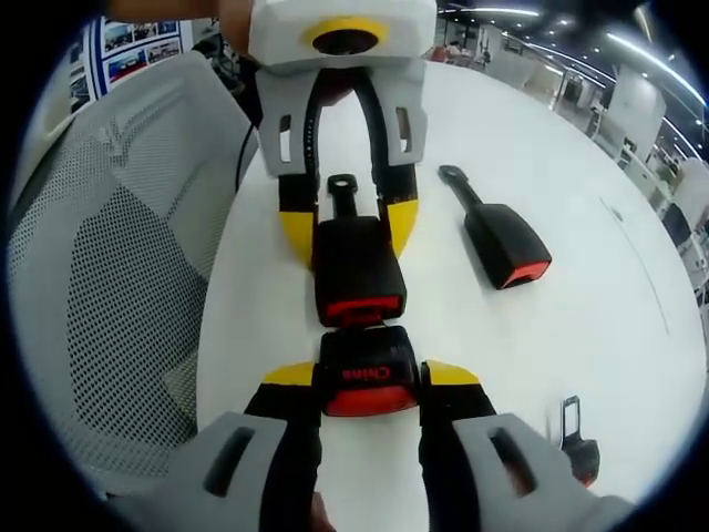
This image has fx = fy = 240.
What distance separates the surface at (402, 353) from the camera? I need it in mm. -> 115 mm
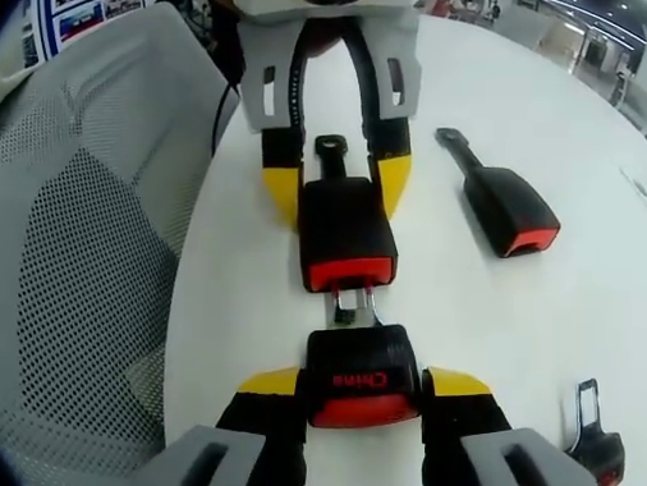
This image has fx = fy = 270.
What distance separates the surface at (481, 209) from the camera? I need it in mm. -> 174 mm
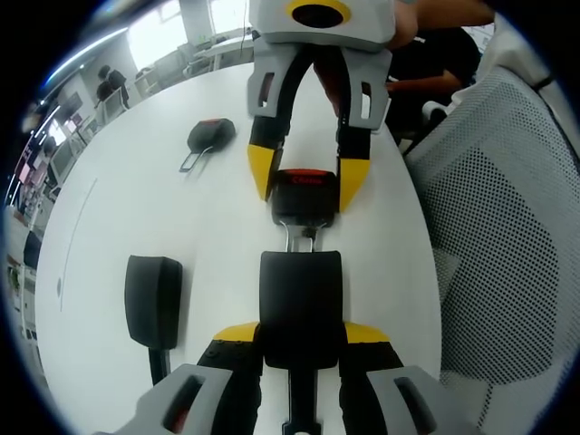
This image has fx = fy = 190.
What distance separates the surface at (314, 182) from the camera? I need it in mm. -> 142 mm
